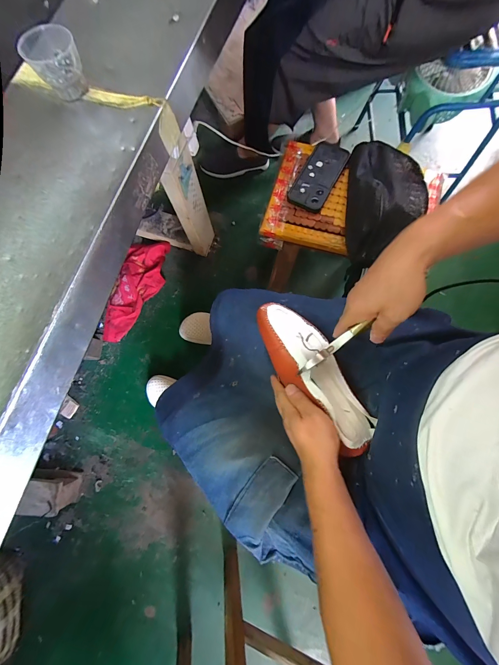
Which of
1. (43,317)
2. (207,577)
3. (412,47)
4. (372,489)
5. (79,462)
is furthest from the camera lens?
(79,462)

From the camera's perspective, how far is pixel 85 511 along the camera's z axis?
3.002 feet

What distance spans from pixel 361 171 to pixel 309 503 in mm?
586

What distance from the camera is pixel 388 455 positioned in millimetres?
316

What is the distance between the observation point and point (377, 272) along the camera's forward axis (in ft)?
0.980

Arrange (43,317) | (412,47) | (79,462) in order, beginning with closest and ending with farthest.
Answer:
(43,317), (412,47), (79,462)

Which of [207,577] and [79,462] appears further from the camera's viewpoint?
[79,462]

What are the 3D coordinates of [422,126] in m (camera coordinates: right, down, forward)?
(0.516, -0.613, 0.811)

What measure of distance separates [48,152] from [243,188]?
95.6 centimetres

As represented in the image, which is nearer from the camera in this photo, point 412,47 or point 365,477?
point 365,477

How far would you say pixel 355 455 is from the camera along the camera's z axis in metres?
0.374

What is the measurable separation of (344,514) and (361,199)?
51.5 centimetres

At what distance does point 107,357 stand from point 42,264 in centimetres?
77.0

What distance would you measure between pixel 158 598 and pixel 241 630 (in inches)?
15.91

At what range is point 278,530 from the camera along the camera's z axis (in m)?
0.377

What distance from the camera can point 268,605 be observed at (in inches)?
32.54

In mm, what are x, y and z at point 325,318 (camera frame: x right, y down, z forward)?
(126, -23, 455)

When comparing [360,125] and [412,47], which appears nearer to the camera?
[412,47]

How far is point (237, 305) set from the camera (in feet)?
1.668

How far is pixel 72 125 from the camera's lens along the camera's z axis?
14.09 inches

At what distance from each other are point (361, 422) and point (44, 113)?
1.960ft

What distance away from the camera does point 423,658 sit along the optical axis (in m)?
0.231

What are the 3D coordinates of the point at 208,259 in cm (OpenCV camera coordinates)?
(-16.5, -29.2, 109.4)
